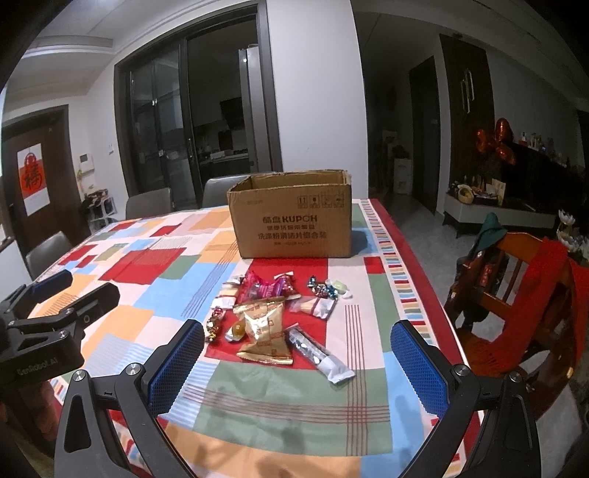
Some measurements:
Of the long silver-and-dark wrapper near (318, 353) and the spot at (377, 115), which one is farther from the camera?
the spot at (377, 115)
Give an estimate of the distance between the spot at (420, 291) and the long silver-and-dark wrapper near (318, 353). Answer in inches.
~8 inches
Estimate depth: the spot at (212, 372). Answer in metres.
~0.24 metres
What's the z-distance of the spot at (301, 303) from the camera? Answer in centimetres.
~34 centimetres
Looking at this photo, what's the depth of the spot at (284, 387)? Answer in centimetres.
~22 centimetres
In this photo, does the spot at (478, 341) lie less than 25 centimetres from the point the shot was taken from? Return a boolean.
false
